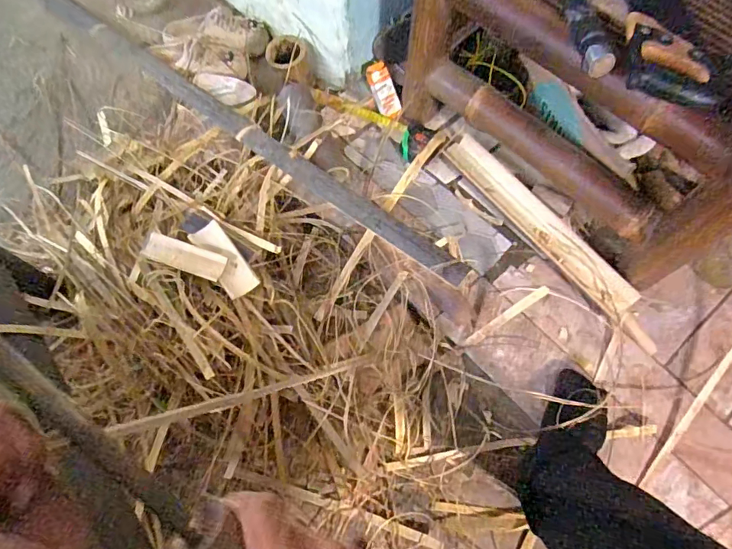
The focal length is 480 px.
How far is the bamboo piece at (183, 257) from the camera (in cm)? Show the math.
Edge pixels: (144, 243), (223, 271)
Actual size ~ 14.2 cm
Size in pixels = sqrt((223 - 144)**2 + (271 - 243)**2) = 84 px
Distance from the camera = focal length * actual size / size in pixels = 480 * 14.2 / 84 = 81.1 cm
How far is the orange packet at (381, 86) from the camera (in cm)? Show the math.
Edge pixels: (372, 62), (394, 119)
Actual size ~ 12.8 cm
Size in pixels = sqrt((394 - 372)**2 + (119 - 62)**2) = 61 px
Distance from the camera = focal length * actual size / size in pixels = 480 * 12.8 / 61 = 100.7 cm
